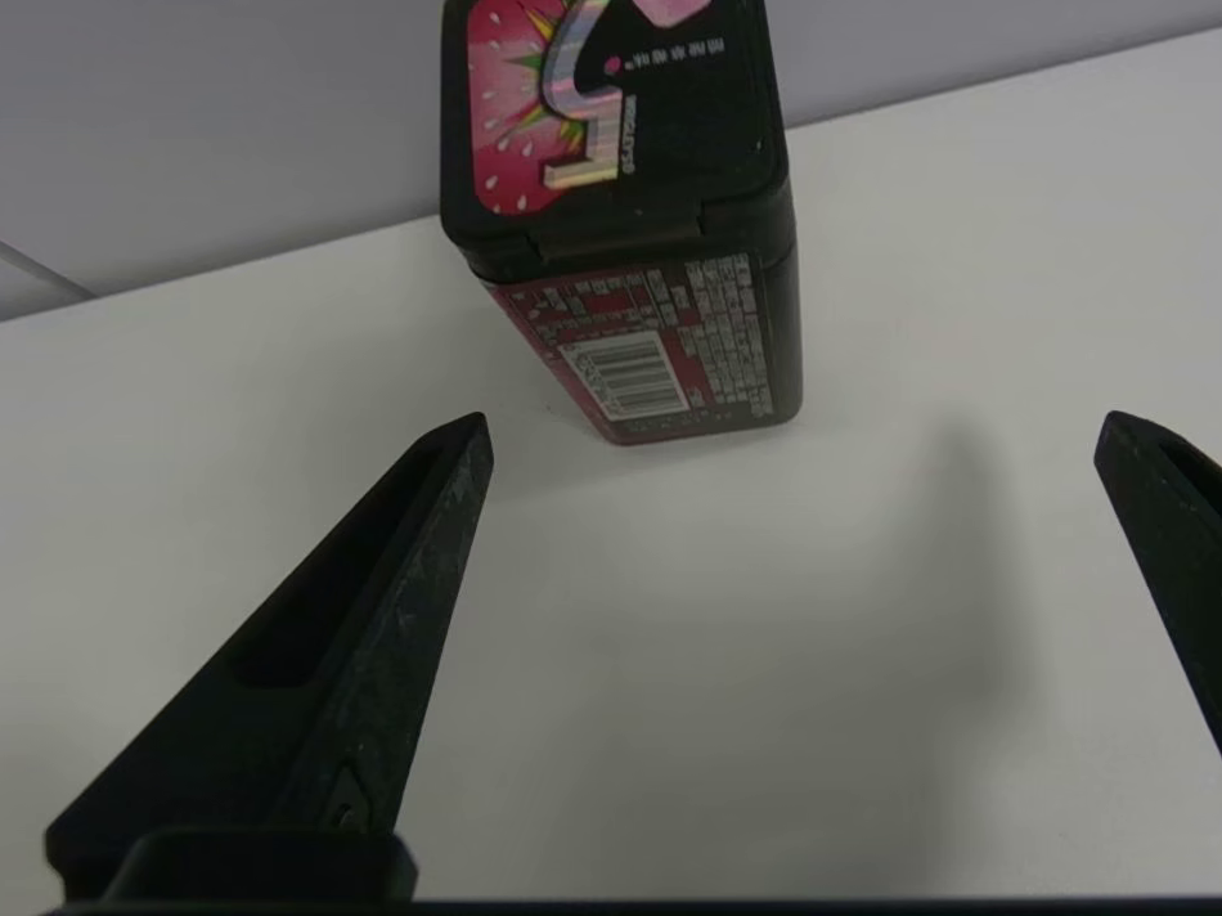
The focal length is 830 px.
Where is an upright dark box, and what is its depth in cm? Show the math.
Location: (624, 221)
Edge pixels: (439, 222), (793, 206)
Size in pixels = √((793 - 439)² + (222 - 206)²) = 354 px
True size ≈ 4.2 cm
Depth = focal length × true size / size in pixels = 830 × 4.2 / 354 = 9.8 cm
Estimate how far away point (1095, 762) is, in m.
0.155
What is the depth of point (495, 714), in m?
0.168
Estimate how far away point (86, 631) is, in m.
0.181
